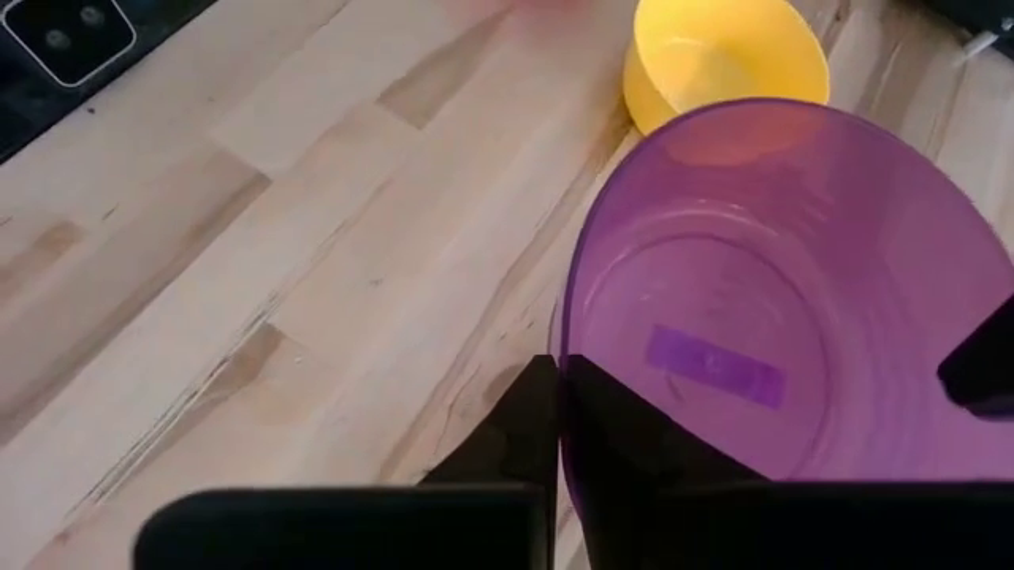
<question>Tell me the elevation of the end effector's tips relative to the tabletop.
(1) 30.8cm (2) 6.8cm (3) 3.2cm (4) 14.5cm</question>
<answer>(4) 14.5cm</answer>
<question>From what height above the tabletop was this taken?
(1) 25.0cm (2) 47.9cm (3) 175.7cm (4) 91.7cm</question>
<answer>(1) 25.0cm</answer>
